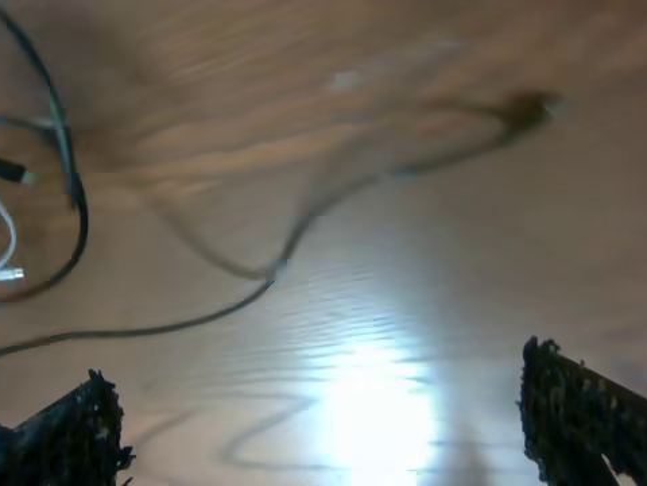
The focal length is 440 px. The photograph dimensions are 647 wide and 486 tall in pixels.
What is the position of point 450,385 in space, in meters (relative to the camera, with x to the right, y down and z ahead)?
(0.092, 0.103, 0.321)

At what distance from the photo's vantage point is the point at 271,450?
0.37 m

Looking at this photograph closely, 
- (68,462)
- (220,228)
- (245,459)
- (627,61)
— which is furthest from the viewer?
(245,459)

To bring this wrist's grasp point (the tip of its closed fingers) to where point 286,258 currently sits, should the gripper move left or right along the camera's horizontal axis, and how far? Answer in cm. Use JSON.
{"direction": "left", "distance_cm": 2.4}

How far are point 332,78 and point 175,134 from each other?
12.6cm

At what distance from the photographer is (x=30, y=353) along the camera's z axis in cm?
40.5

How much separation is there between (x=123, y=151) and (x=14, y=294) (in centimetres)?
18.6

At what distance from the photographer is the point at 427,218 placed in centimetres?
30.1

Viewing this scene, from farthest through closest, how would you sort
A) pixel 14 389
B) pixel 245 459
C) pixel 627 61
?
pixel 14 389 > pixel 245 459 > pixel 627 61

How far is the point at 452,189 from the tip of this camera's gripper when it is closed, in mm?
230

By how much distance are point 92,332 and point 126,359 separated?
0.130ft

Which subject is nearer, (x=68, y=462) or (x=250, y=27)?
(x=68, y=462)

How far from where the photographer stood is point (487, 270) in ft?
0.98

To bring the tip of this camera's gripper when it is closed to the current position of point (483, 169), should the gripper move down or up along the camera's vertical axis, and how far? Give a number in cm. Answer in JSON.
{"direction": "up", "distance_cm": 8.2}

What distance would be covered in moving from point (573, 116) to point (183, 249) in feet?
0.94

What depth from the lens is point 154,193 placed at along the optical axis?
34.3 centimetres

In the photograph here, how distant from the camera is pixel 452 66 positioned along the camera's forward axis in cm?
28.0

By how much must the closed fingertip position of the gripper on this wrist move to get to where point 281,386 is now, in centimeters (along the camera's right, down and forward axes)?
(-3.0, 8.1, 25.7)

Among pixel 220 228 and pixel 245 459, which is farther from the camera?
pixel 245 459

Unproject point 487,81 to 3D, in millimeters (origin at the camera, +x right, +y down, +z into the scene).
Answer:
(102, -101, 277)

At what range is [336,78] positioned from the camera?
0.972ft

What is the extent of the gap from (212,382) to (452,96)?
288 millimetres

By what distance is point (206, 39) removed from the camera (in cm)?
31.0

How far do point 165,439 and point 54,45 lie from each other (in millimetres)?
347

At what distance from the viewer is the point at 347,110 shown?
299 mm

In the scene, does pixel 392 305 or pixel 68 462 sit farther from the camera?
pixel 392 305

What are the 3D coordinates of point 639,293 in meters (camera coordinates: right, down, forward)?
(0.199, 0.032, 0.282)
